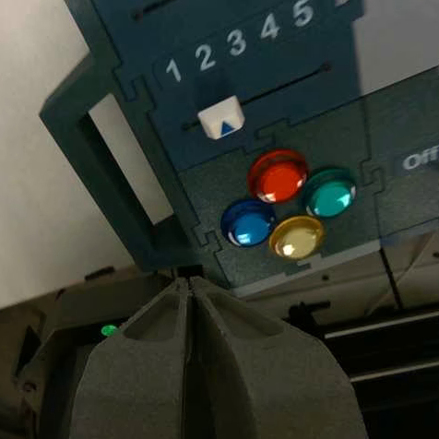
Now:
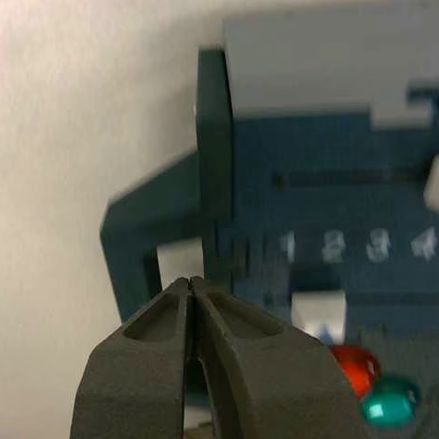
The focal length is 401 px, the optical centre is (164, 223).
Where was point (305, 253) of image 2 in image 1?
moved
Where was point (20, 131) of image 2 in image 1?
out of view
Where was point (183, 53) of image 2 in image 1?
out of view
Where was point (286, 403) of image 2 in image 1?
on the gripper
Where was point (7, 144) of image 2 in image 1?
out of view
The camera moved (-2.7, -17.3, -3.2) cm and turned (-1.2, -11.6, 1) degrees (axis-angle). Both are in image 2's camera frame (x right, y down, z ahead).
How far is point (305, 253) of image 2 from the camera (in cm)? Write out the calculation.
In image 1: it moved, so can't triangulate
Estimated depth ≈ 14.0 cm
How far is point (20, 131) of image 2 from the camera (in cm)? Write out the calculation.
In image 1: out of view, so can't triangulate
Estimated depth ≈ 22.0 cm
